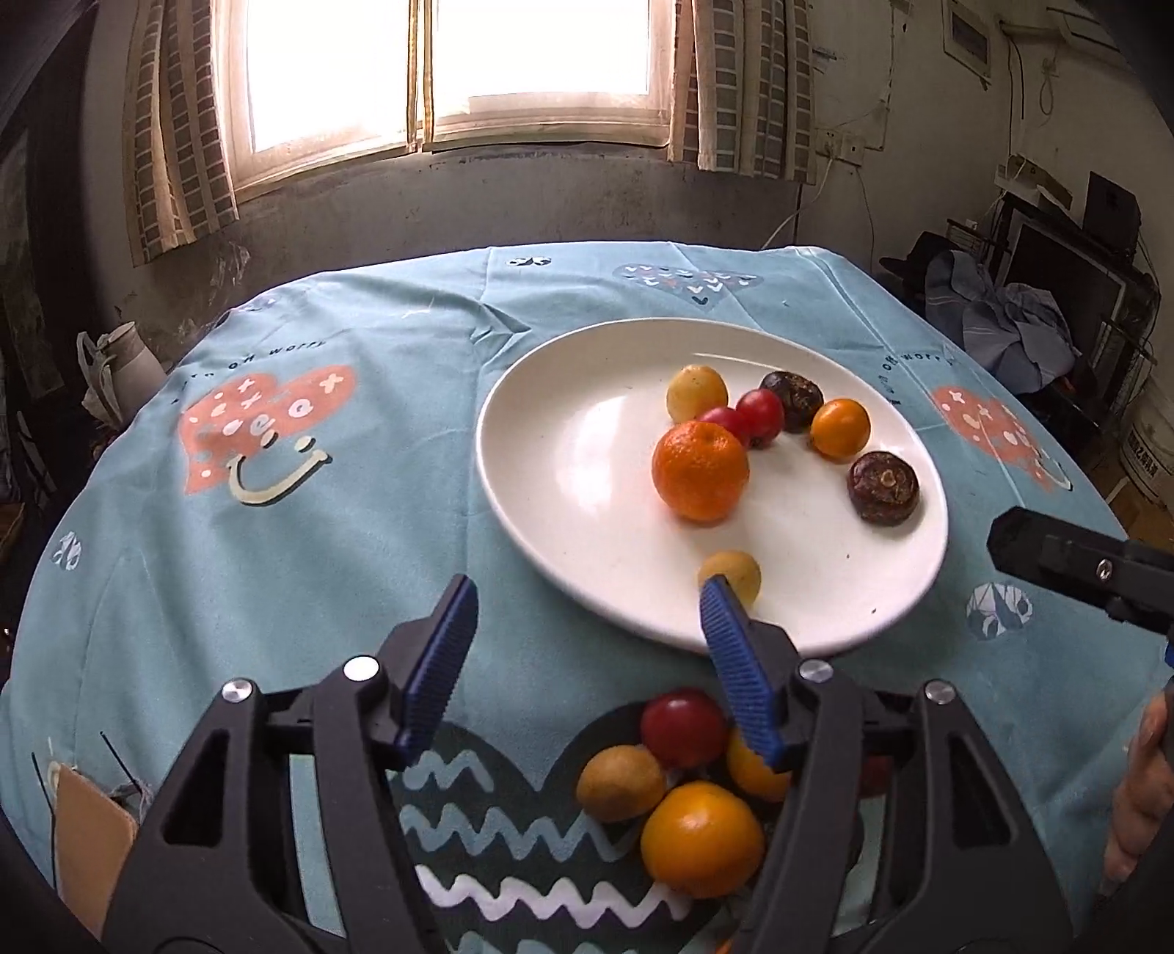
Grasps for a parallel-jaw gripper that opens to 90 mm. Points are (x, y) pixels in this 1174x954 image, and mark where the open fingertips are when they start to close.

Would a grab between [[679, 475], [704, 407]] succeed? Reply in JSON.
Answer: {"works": false, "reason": "finger_hits_object"}

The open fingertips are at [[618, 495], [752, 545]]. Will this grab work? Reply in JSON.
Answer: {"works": false, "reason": "slips"}

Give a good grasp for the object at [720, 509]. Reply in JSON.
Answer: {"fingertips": [[631, 461], [748, 531]]}

